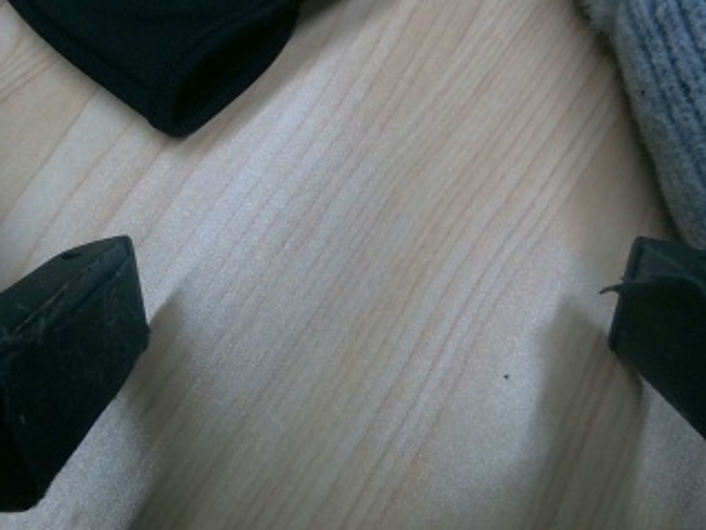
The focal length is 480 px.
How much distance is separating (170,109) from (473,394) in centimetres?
8.8

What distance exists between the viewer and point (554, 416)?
0.092m

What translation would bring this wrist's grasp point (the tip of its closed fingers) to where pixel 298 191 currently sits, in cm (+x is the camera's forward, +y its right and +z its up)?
(0.1, -1.5, 1.2)

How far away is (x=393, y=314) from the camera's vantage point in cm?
9.8

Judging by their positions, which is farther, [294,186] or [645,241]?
[294,186]

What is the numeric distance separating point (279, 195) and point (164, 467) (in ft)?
0.196

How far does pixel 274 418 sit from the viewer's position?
90 mm

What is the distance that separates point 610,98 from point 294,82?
0.080 m

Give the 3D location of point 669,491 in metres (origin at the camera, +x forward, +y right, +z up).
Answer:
(0.087, 0.057, -0.041)

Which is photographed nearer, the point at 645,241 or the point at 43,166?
the point at 645,241

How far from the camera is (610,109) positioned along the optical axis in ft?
0.394

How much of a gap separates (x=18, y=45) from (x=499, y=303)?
13.8cm

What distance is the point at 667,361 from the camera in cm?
7.5

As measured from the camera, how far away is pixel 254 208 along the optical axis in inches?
4.21

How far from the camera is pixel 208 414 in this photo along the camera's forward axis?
90mm

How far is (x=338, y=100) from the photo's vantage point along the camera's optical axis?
11.9cm

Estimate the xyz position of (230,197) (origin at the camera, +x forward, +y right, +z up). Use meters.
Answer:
(0.108, -0.028, 0.015)

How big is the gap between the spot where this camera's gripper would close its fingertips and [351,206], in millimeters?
9

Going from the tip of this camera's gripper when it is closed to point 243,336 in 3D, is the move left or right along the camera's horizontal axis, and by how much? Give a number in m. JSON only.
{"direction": "left", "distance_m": 0.025}

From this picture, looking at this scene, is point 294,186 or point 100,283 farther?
point 294,186

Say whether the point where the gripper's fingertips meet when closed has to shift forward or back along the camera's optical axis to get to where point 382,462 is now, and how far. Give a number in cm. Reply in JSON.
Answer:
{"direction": "back", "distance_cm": 2.0}

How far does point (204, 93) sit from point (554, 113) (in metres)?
0.085

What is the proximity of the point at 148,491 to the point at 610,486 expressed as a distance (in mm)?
83

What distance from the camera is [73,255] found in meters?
0.075

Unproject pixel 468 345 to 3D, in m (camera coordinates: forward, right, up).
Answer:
(0.096, 0.023, -0.016)
